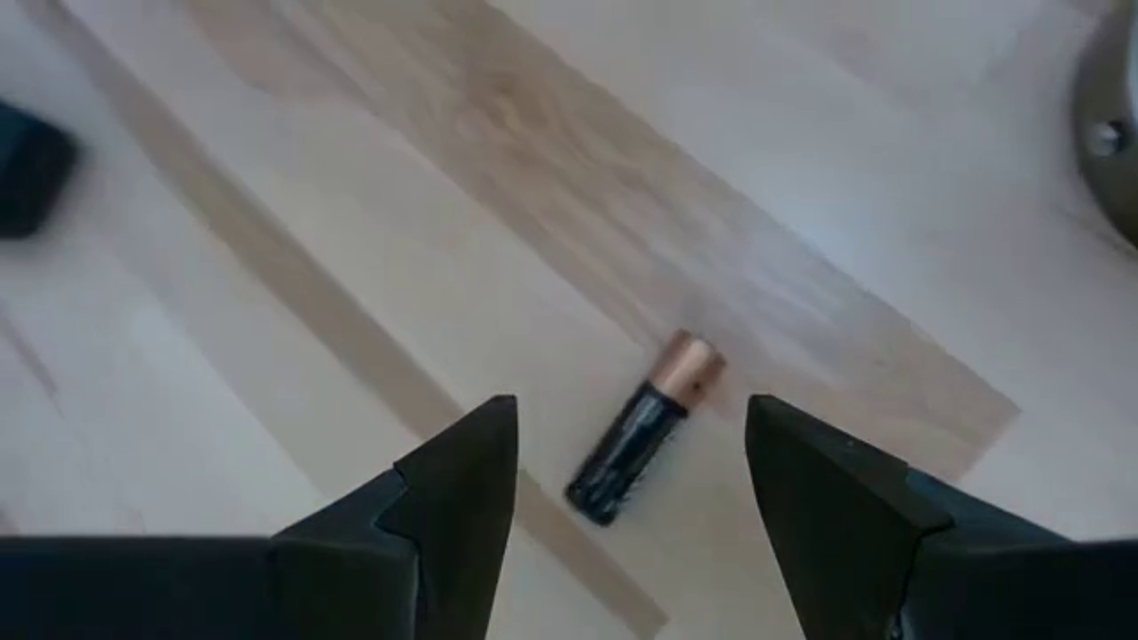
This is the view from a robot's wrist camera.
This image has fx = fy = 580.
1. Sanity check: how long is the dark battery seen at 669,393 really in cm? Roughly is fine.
It's about 5 cm long.
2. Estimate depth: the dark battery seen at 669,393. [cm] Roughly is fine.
It's 14 cm away.
